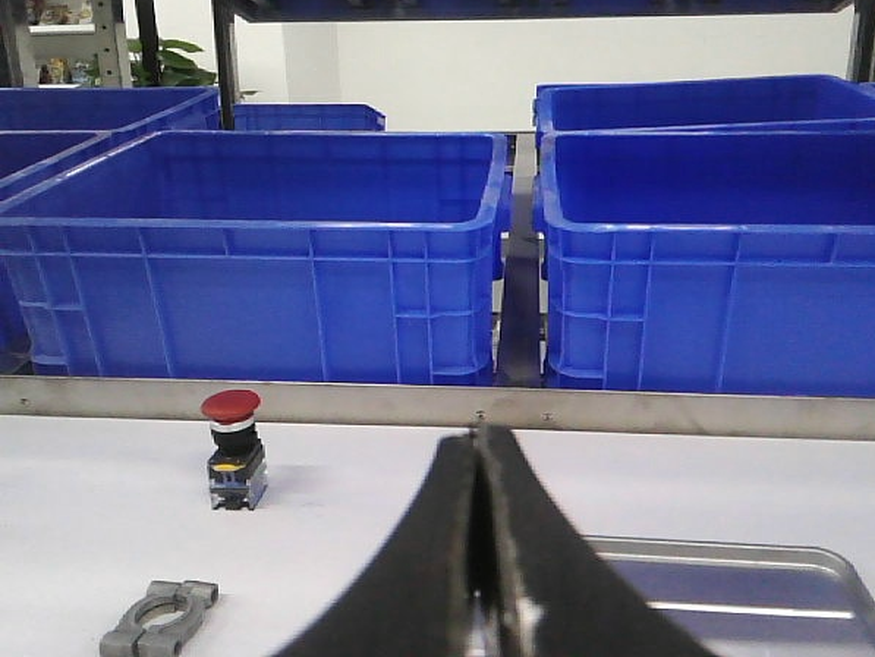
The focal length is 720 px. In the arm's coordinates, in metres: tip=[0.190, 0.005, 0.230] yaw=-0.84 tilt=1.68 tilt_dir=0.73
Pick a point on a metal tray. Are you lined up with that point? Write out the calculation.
Metal tray: at (751, 599)
Going straight down, the gripper lands: below the image
Gap right in the image ≈ 0.145 m
Gap up in the image ≈ 0.249 m
Image right, in the arm's axes = (cos(yaw), sin(yaw)) = (cos(-0.84), sin(-0.84)) = (0.667, -0.745)
Image up, in the arm's axes = (-sin(yaw), cos(yaw)) = (0.745, 0.667)
Move = gap right * image right + gap up * image up = 0.145 * (0.667, -0.745) + 0.249 * (0.745, 0.667) = (0.282, 0.058) m
Goal = tip + move = (0.190, 0.005) + (0.282, 0.058) = (0.472, 0.063) m
Distance to move = sqrt(0.282^2 + 0.058^2) = 0.288 m
Lined up (within 0.02 m)? 0.288 >= 0.02, so no
